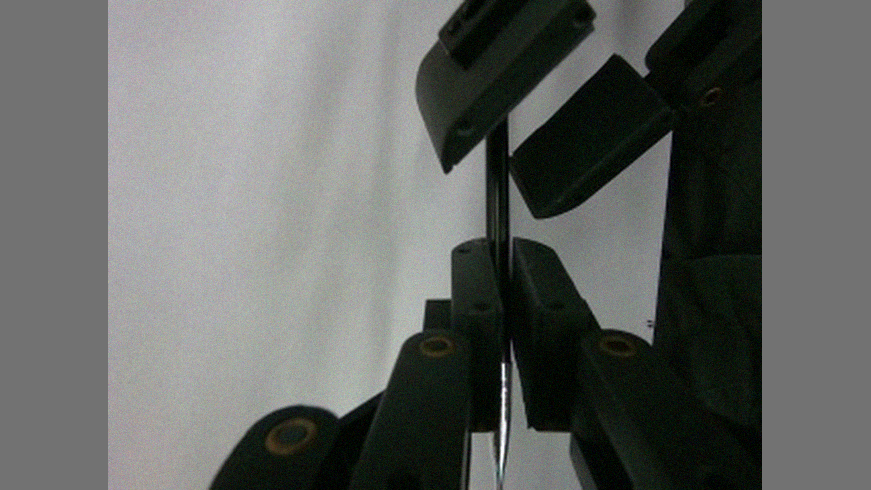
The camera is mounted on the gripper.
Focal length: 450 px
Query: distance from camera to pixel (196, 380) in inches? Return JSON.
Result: {"value_in": 6.1}
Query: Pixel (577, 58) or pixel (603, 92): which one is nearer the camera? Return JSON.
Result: {"value": "pixel (603, 92)"}
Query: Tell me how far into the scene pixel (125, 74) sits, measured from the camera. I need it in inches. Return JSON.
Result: {"value_in": 6.6}
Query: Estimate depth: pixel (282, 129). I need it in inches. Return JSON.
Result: {"value_in": 6.6}
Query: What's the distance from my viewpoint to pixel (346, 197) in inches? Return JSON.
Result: {"value_in": 6.6}
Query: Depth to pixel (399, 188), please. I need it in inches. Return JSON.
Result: {"value_in": 6.7}
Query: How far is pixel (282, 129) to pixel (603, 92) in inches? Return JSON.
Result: {"value_in": 4.6}
